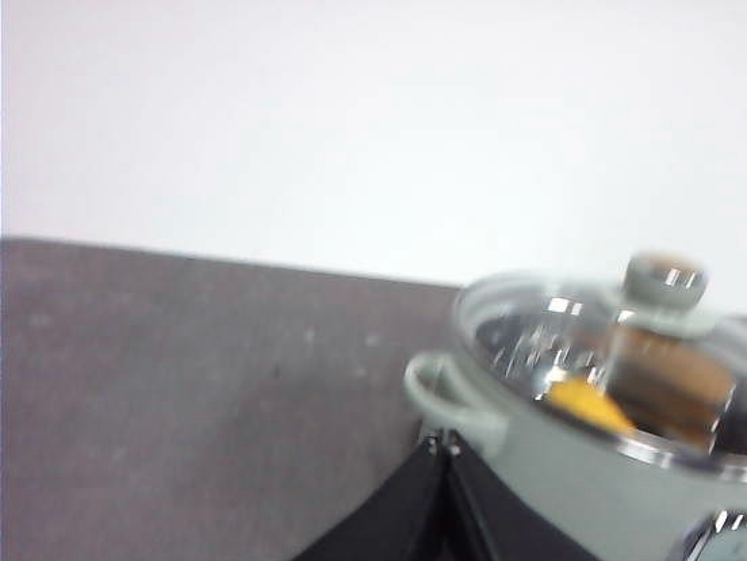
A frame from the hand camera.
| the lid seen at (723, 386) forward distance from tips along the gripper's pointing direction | 11 in |
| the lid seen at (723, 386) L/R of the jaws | right |
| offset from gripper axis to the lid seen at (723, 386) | right by 8 in, down by 5 in |
